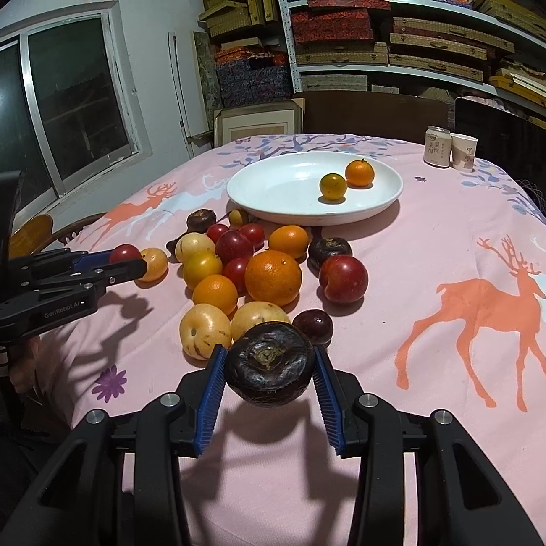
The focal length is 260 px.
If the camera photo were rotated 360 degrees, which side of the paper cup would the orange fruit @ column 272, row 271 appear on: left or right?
left
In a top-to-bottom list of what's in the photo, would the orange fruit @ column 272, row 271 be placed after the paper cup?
yes
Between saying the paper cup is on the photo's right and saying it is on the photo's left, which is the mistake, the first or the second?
the second
